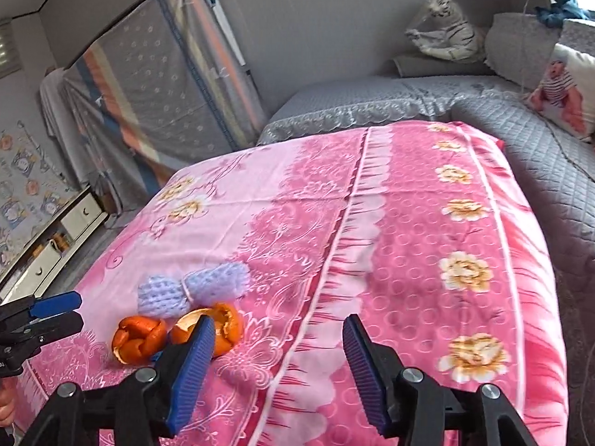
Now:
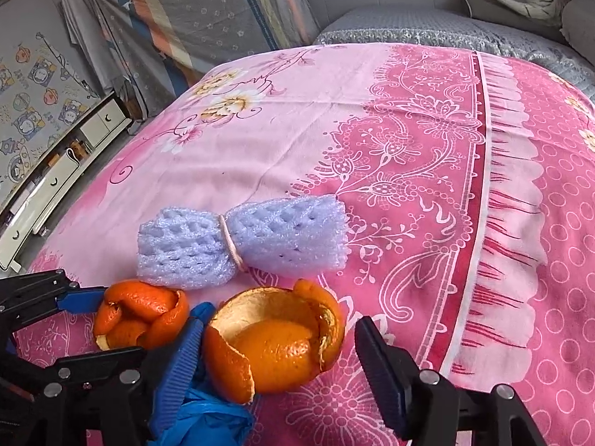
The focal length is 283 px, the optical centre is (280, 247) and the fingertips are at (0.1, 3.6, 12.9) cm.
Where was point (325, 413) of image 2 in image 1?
[234, 365]
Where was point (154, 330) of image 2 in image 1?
[147, 342]
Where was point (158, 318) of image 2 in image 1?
[149, 333]
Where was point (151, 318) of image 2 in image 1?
[145, 334]
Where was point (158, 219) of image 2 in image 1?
[148, 280]
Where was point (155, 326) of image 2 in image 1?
[147, 339]
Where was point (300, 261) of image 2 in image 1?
[221, 295]
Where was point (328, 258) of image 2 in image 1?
[235, 292]
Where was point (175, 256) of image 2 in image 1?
[158, 299]
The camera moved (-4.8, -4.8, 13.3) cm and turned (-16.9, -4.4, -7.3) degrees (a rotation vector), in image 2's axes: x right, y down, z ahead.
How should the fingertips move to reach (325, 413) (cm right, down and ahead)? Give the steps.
Match in image 1: (234, 365)
Lens distortion: noticeable, but triangulation still works here
Corrected for the turn = (234, 365) rotated by (16.9, 4.4, 7.3) degrees = (250, 270)
Disparity in y = 270 − 413 = -143 px
Pixels from centre = 270 − 247 = 23 px
Depth = (focal length × move down − pixels from centre × move ahead) / disparity = (283 × (-4.8) − 23 × 13.3) / (-143) = (-1358.4 − 305.9) / (-143) = -1664.3 / (-143) = 11.6 cm
Right of the camera ≈ 2.1 cm
Down from the camera ≈ 7.8 cm
From the fingertips = (right, down, depth) − fingertips = (2.1, 7.8, 11.6) − (0.1, 3.6, 12.9) = (2.0, 4.2, -1.3) cm
Between the fingers? no
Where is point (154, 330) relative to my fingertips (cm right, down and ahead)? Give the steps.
Match in image 1: (147, 342)
Lens distortion: noticeable, but triangulation still works here
Corrected for the turn = (147, 342) rotated by (16.9, 4.4, 7.3) degrees = (173, 239)
Disparity in y = 239 − 330 = -91 px
Pixels from centre = 239 − 247 = -8 px
Depth = (focal length × move down − pixels from centre × move ahead) / disparity = (283 × (-4.8) − (-8) × 13.3) / (-91) = (-1358.4 − (-106.4)) / (-91) = -1252 / (-91) = 13.8 cm
Right of the camera ≈ -6.8 cm
Down from the camera ≈ 4.5 cm
From the fingertips = (right, down, depth) − fingertips = (-6.8, 4.5, 13.8) − (0.1, 3.6, 12.9) = (-6.9, 0.9, 0.9) cm
Between the fingers? no
